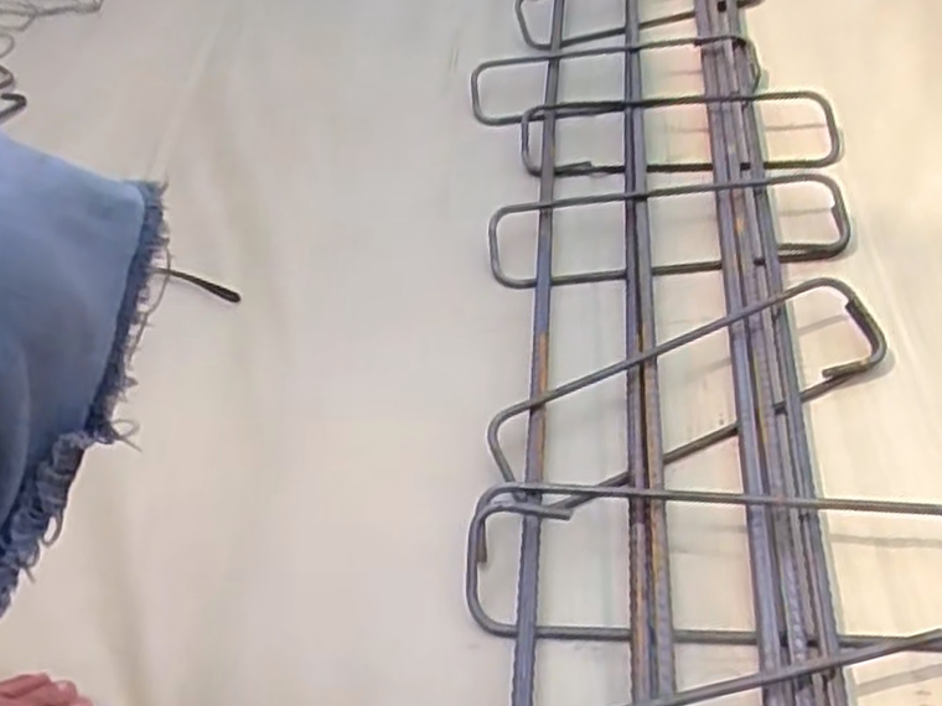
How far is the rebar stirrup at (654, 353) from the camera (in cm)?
64.4
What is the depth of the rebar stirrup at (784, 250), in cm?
78.3
